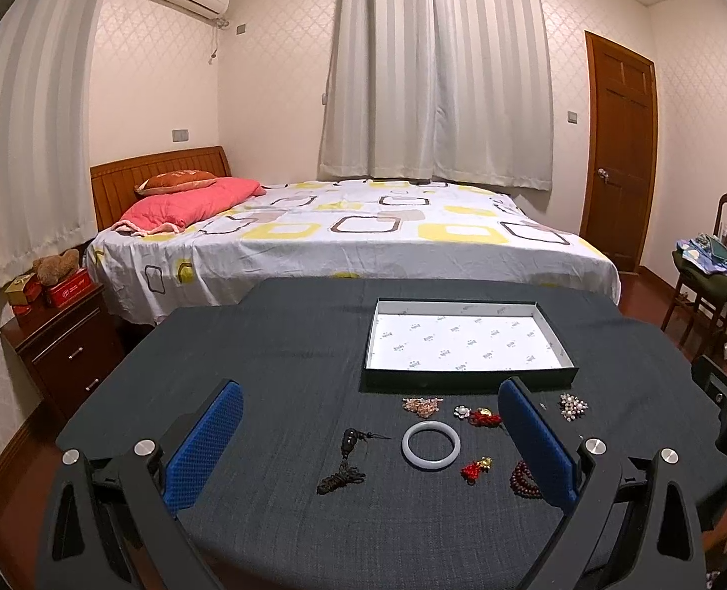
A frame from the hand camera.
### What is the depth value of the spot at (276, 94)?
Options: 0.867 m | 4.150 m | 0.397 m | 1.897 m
1.897 m

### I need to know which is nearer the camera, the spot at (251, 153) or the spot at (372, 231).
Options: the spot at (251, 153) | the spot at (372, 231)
the spot at (372, 231)

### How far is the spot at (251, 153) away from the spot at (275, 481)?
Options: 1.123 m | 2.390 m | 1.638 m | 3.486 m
2.390 m

